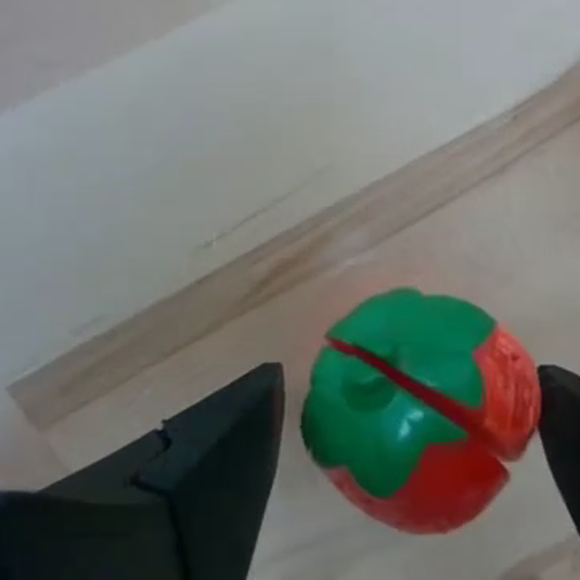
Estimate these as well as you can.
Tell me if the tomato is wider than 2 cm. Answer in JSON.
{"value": true}

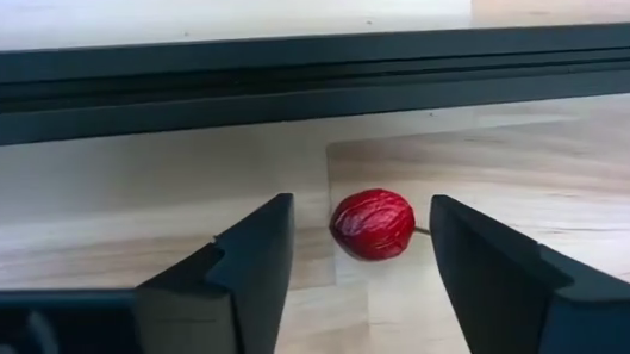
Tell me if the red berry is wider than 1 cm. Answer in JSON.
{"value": true}

